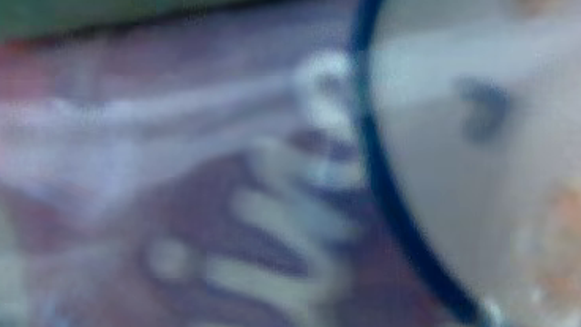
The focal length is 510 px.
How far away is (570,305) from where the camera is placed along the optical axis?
109 millimetres

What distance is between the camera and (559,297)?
0.109 m

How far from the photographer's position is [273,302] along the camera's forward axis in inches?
4.29

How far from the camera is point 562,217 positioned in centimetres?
10.5

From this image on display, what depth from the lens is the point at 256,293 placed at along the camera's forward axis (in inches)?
4.28

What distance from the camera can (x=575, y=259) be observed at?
0.350 feet
